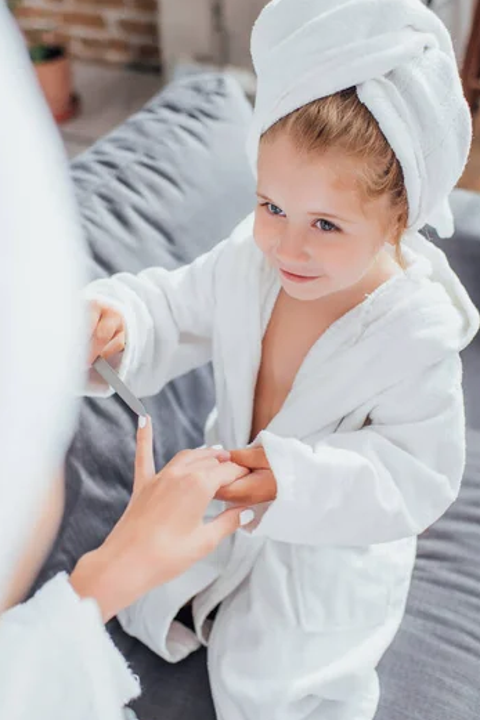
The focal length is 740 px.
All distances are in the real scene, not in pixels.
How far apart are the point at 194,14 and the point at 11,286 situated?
2245 millimetres

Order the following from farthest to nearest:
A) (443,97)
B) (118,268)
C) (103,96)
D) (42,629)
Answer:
(103,96), (118,268), (443,97), (42,629)

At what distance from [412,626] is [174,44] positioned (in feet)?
6.73

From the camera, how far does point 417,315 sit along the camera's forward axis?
2.52 feet

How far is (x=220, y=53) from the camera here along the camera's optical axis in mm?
2329

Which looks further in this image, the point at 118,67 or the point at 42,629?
the point at 118,67

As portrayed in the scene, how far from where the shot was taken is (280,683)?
30.8 inches

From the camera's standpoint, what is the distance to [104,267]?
39.8 inches

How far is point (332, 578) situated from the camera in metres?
0.81

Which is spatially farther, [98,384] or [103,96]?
[103,96]

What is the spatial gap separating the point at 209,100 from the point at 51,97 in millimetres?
1430

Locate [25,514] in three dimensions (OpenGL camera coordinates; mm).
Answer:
(-116, -84, -399)

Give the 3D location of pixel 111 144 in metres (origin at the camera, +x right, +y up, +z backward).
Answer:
(-0.21, 0.35, -1.20)

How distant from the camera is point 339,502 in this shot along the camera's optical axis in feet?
2.34

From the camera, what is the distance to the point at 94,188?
1.10 meters

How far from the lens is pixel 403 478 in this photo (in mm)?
729

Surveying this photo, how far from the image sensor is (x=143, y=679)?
89 cm

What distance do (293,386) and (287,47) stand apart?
0.36 meters

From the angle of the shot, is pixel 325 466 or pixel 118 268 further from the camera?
pixel 118 268

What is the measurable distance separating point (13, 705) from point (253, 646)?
1.16 feet

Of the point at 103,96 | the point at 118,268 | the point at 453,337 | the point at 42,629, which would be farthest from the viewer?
the point at 103,96

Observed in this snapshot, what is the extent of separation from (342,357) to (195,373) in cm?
37

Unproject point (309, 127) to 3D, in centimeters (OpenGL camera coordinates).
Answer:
(6, 21, -66)
